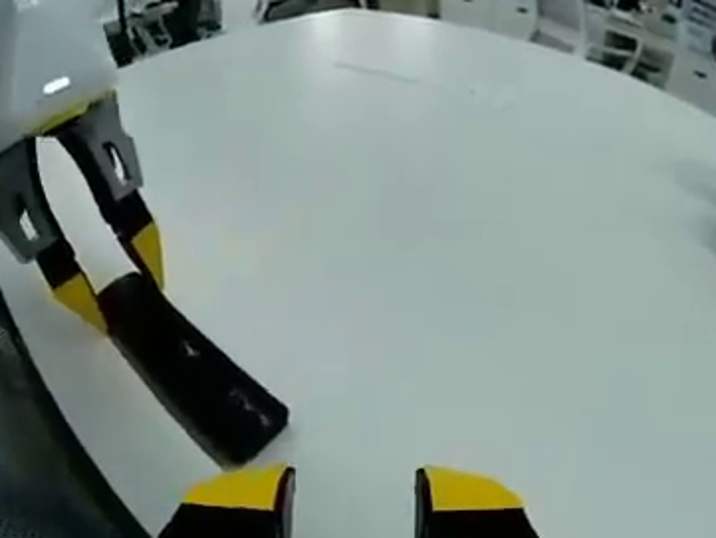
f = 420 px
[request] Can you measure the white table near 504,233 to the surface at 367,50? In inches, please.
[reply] 22.2 inches
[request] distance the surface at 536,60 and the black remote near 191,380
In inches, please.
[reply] 34.3 inches
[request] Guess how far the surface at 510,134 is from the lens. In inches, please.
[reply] 17.5 inches
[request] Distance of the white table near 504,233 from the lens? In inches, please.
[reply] 12.1 inches
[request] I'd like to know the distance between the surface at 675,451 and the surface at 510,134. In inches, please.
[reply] 14.9 inches
